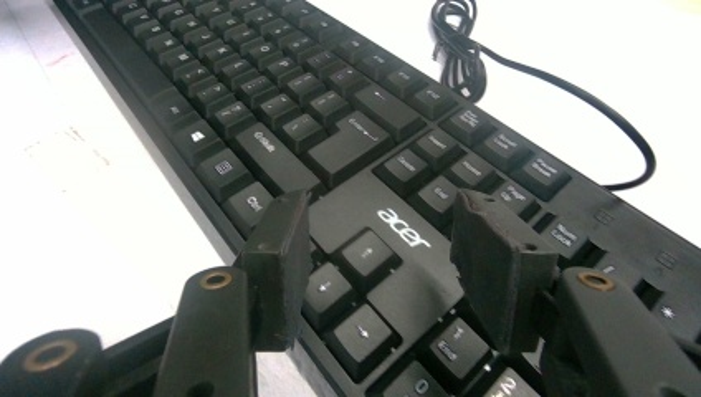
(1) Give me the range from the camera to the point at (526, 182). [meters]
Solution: 0.144 meters.
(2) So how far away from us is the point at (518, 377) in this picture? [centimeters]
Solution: 10.1 centimeters.
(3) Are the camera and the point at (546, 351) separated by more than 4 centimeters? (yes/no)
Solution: Yes.
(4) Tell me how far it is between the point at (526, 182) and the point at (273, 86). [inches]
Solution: 4.9 inches.
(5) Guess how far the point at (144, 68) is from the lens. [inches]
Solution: 7.5 inches.
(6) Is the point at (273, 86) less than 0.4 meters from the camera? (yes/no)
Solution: Yes.
